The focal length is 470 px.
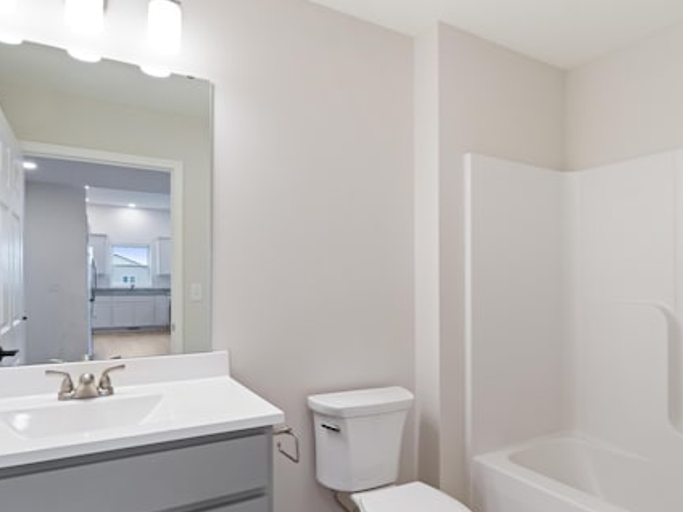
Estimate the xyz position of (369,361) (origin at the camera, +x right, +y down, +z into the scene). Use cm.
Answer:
(13, 49, 211)

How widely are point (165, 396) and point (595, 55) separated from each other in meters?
2.66

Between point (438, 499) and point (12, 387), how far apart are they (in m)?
1.44

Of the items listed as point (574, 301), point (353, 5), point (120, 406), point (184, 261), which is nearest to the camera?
point (120, 406)

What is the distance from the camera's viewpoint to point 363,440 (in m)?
1.81

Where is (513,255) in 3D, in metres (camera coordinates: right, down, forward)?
(0.86, 0.00, 2.32)

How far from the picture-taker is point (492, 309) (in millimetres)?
2219

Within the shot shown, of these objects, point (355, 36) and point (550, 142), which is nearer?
point (355, 36)

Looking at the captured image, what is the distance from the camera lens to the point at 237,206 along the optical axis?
1.84 m

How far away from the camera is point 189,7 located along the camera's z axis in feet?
5.88

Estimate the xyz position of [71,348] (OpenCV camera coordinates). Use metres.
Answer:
(-0.89, 0.31, 1.56)

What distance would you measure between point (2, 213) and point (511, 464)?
218 cm

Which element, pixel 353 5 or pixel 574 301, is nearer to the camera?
pixel 353 5

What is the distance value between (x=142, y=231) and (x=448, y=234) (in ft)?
4.25

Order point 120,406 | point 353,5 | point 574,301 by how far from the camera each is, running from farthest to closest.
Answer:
point 574,301
point 353,5
point 120,406

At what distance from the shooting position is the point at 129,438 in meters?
1.05

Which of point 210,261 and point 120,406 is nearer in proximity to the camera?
point 120,406

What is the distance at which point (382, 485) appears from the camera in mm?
1841

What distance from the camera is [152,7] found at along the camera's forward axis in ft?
5.55

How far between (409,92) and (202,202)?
1163 millimetres

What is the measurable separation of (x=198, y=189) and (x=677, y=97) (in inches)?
87.2

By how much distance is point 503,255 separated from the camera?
7.48ft

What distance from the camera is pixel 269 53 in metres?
1.94
